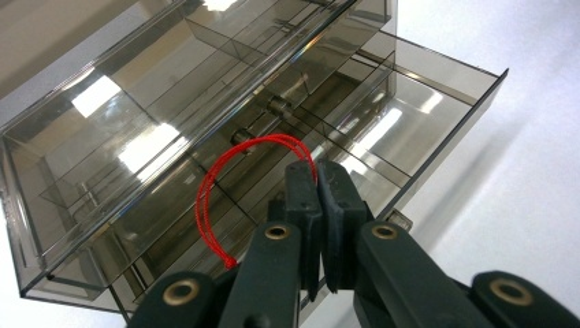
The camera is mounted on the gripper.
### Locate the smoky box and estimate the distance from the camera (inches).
x=205, y=123, 5.3 in

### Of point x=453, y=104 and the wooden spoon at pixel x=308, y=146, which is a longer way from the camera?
Not in view

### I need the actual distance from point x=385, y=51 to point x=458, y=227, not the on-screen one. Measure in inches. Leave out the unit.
4.9

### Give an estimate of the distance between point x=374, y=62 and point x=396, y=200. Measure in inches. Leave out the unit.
4.9

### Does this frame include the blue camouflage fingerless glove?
No

